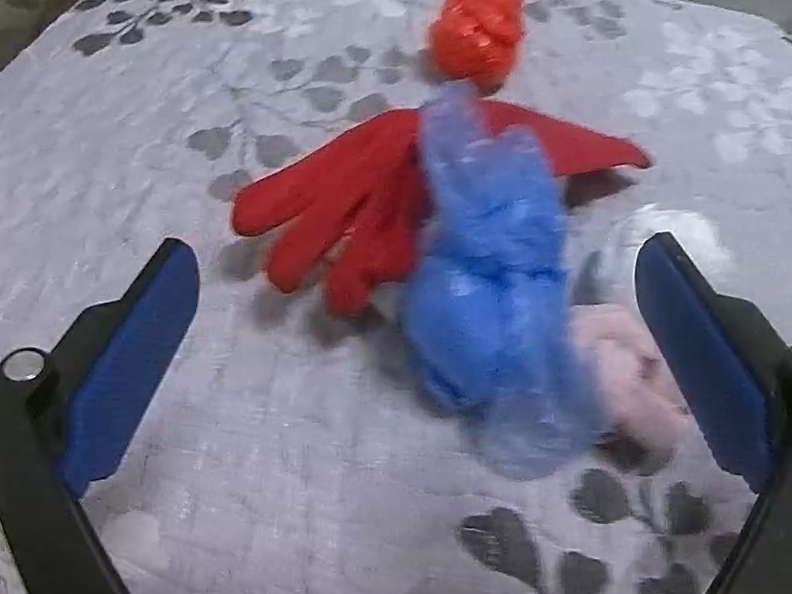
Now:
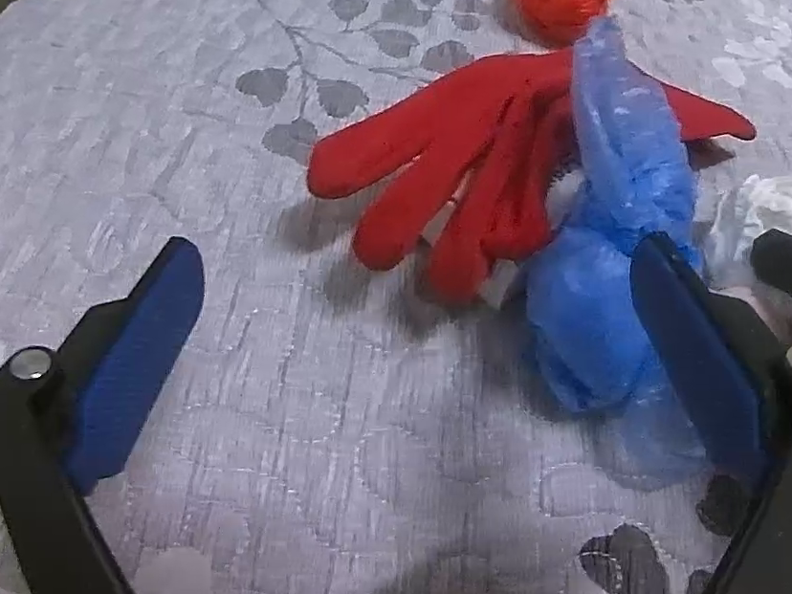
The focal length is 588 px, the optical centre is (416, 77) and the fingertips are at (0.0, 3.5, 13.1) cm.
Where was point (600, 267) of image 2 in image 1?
[452, 288]
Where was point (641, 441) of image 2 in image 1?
[505, 434]
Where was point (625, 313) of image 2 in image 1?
[471, 325]
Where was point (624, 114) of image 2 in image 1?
[469, 162]
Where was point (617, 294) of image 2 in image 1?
[466, 309]
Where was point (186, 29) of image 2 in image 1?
[146, 94]
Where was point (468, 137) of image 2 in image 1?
[353, 183]
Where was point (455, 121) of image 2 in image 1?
[345, 171]
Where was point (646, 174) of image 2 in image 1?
[497, 210]
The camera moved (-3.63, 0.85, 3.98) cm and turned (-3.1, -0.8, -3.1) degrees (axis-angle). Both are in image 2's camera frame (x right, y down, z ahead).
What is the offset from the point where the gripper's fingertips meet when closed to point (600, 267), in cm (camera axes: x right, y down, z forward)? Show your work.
In image 1: (452, 288)
Lens distortion: noticeable, but triangulation still works here
Corrected for the turn = (452, 288) rotated by (3.1, 0.8, 3.1) degrees = (449, 255)
Disparity in x = 449 - 600 = -151 px
Pixels from centre = 449 - 416 = 33 px
Depth = (focal length · move right - pixels from centre · move ahead) / disparity = (588 · (-3.63) - 33 · 3.98) / (-151) = (-2134.44 - 131.34) / (-151) = -2265.78 / (-151) = 15.0 cm
Right of the camera ≈ 5.1 cm
Down from the camera ≈ 5.2 cm
Offset = (right, down, depth) - fingertips = (5.1, 5.2, 15.0) - (0.0, 3.5, 13.1) = (5.1, 1.7, 1.9) cm
Would the fingertips close on that exact spot? no
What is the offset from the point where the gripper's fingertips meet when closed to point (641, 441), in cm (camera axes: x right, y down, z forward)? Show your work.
In image 1: (505, 434)
Lens distortion: too large to triangulate
Estimated depth ≈ 13.5 cm
Right of the camera ≈ 6.4 cm
Down from the camera ≈ 10.4 cm
Offset = (right, down, depth) - fingertips = (6.4, 10.4, 13.5) - (0.0, 3.5, 13.1) = (6.4, 6.9, 0.4) cm
Would the fingertips close on that exact spot? no
